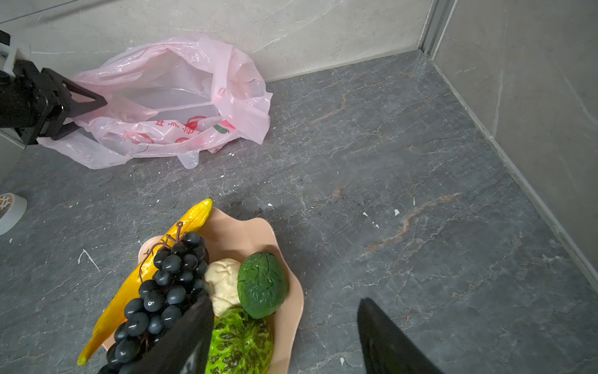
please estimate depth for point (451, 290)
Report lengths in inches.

10.6 in, roughly.

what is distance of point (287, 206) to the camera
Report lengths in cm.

I'd estimate 36.8 cm.

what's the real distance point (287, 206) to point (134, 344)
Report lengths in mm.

~248 mm

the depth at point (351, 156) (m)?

Around 0.394 m.

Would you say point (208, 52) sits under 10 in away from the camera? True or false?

false

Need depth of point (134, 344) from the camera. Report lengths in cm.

Around 19.6 cm.

